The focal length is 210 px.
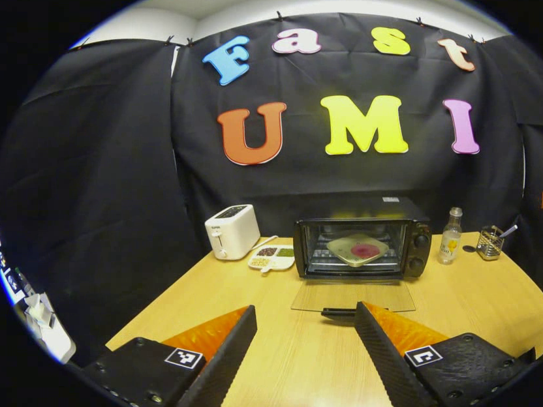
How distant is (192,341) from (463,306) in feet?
1.697

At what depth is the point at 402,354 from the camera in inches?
2.22

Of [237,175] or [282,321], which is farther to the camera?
[237,175]

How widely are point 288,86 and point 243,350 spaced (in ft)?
3.057

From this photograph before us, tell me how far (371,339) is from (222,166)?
889 millimetres

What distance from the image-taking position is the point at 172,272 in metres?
0.871

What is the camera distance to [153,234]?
2.649 feet

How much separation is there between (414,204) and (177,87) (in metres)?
1.142

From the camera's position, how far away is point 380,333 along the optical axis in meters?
0.080

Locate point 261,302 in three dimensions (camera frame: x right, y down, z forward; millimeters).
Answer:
(-33, 270, 456)

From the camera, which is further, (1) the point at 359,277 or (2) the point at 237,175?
(2) the point at 237,175

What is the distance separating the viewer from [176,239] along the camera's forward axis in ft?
2.943

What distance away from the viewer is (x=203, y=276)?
60.3 cm

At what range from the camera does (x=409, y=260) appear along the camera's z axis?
15.51 inches

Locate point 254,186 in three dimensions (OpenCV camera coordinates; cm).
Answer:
(-7.1, -8.0, 87.6)

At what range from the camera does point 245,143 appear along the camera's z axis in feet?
2.804

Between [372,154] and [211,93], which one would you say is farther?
[211,93]

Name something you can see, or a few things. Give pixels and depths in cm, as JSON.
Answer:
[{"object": "bottle", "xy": [450, 235], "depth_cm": 39.9}]
